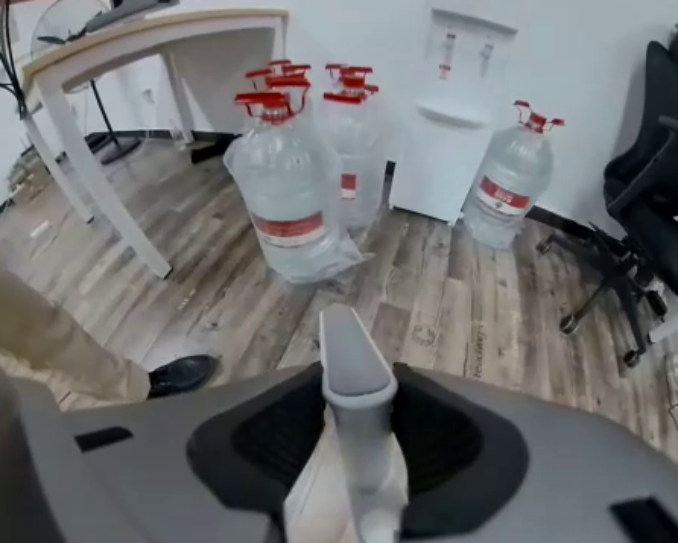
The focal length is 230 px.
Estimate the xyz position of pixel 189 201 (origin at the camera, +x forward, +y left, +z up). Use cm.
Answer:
(97.7, 72.0, 31.9)

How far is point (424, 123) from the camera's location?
622mm

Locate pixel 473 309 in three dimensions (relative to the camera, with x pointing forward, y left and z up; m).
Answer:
(0.666, -0.432, -0.130)

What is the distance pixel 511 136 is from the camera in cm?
57.9

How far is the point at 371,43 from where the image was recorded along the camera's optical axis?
65.5cm

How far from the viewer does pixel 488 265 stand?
767mm

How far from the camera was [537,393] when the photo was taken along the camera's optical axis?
488 mm

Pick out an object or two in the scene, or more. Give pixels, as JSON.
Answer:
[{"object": "grey handle", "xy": [354, 368]}]

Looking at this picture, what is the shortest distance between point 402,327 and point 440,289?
0.643ft

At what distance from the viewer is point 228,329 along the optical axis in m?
0.637

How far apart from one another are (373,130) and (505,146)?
478mm

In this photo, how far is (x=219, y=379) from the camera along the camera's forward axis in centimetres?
55.4

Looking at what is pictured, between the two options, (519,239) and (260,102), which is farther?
(519,239)

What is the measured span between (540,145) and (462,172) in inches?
11.50

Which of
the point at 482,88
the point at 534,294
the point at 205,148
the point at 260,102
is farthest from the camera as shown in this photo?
the point at 205,148

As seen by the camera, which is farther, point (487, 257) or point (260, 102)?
point (487, 257)

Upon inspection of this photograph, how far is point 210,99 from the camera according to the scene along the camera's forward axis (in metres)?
1.100

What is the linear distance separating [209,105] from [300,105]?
1.201 m
